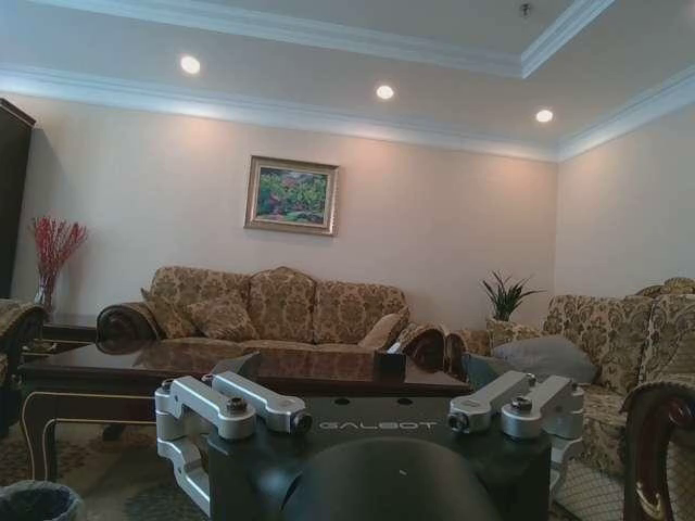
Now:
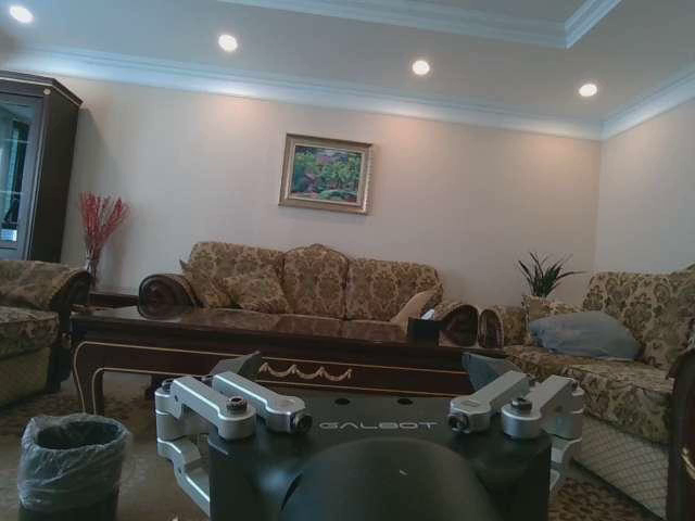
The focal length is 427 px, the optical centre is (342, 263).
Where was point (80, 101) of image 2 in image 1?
[33, 121]
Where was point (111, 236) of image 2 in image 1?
[67, 261]
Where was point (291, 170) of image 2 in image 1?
[257, 193]
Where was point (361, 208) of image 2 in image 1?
[327, 230]
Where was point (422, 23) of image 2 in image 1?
[385, 52]
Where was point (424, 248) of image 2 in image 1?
[390, 268]
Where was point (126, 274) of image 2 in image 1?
[83, 301]
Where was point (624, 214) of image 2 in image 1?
[580, 234]
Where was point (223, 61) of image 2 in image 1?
[185, 82]
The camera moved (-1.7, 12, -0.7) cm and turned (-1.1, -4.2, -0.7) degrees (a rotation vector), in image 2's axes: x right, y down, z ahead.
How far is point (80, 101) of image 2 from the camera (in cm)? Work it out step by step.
Match in image 1: (33, 121)
Lens distortion: small
Corrected for the turn = (33, 121) rotated by (1.1, 4.2, 0.7) degrees = (78, 115)
Shift in y = 115 - 101 = 14 px
Pixels from centre = 115 - 263 = -148 px
Depth = (focal length · move down - pixels from centre · move ahead) / shift = (427 · 12 - (-148) · (-0.7)) / 14 = (5124 - 103.6) / 14 = 5020.4 / 14 = 358.6 cm
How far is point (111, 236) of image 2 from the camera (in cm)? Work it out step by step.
Match in image 1: (67, 261)
Lens distortion: small
Corrected for the turn = (67, 261) rotated by (1.1, 4.2, 0.7) degrees = (109, 250)
Shift in y = 250 - 236 = 14 px
Pixels from centre = 250 - 263 = -13 px
Depth = (focal length · move down - pixels from centre · move ahead) / shift = (427 · 12 - (-13) · (-0.7)) / 14 = (5124 - 9.1) / 14 = 5114.9 / 14 = 365.3 cm
